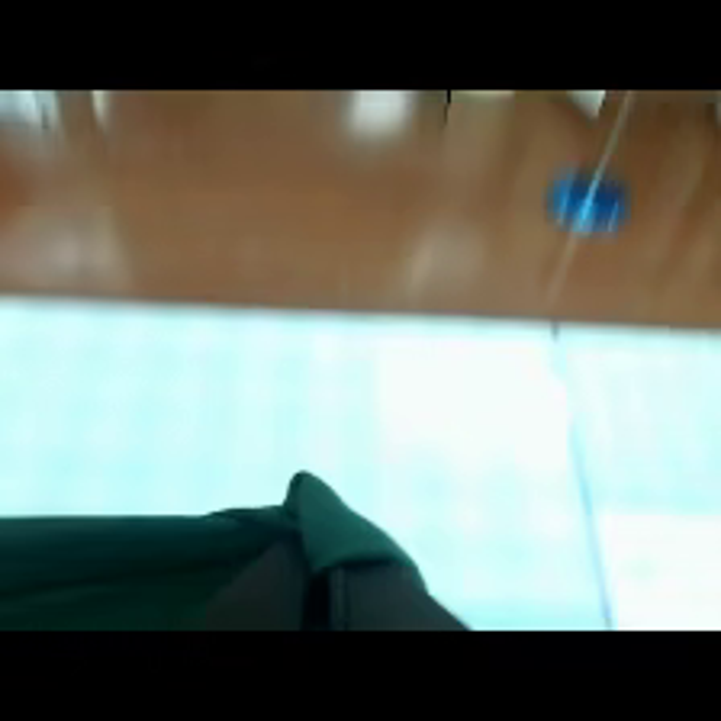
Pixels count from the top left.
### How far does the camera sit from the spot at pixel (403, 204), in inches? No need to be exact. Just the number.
42

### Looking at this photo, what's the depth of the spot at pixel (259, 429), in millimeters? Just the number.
834

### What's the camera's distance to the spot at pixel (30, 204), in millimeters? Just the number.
1025

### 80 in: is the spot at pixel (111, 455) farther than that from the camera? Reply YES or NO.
NO

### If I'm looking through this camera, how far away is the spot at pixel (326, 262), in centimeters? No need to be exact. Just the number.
98

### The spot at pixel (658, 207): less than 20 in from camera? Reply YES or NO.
NO

